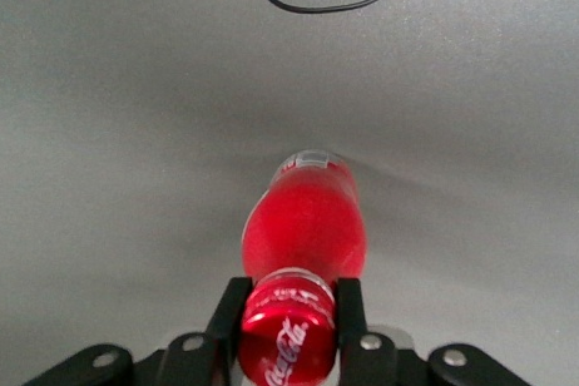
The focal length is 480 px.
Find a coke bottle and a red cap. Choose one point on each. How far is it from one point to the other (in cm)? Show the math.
Coke bottle: at (305, 229), depth ≈ 16.9 cm
Red cap: at (288, 340), depth ≈ 11.9 cm
Offset across the image ≈ 1.8 cm
Depth offset = 16.9 - 11.9 = 5.0 cm
Straight-line distance = √(offset across the image² + depth offset²) = √(1.8² + 5.0²) = 5.3 cm
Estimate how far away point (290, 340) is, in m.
0.12
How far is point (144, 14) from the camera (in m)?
0.29
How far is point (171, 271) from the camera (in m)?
0.31
